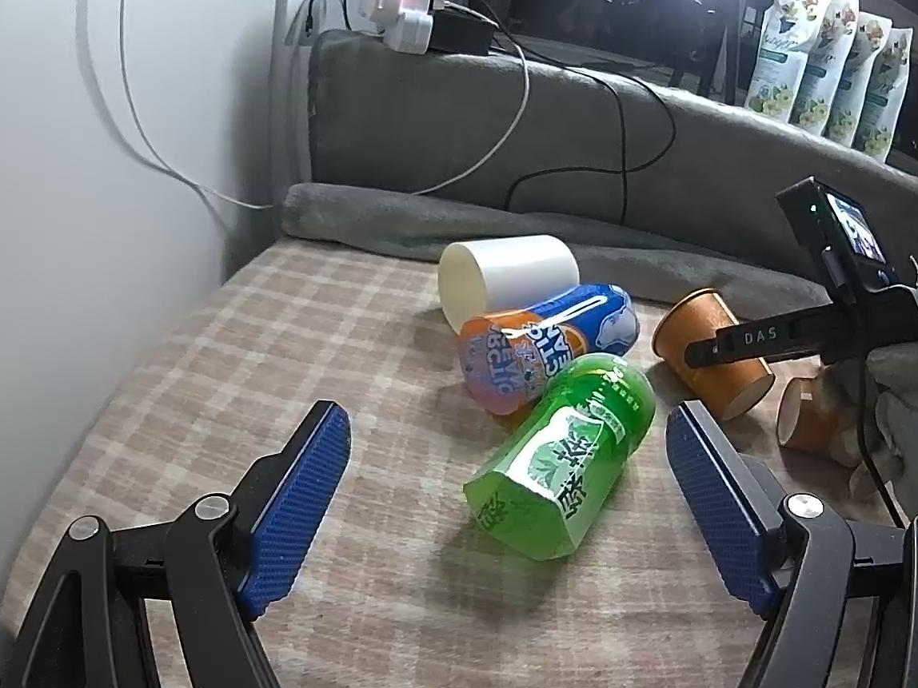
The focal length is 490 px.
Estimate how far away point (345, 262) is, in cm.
44.8
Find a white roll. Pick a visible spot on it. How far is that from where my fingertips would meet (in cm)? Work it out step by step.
Where the fingertips would meet: at (508, 405), depth ≈ 13.1 cm
White roll: at (484, 276), depth ≈ 34.2 cm
Ahead = object depth − fingertip depth = 34.2 − 13.1 = 21.1 cm
Right of the fingertips ≈ -1.7 cm
Down from the fingertips ≈ -3.5 cm
Distance = √(ahead² + right² + down²) = √(21.1² + (-1.7)² + (-3.5)²) = 21.5 cm
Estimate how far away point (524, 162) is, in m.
0.48
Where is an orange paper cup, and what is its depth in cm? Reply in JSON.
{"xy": [728, 391], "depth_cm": 32.3}
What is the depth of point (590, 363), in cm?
27.9
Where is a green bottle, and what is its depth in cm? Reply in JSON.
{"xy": [542, 489], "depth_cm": 19.8}
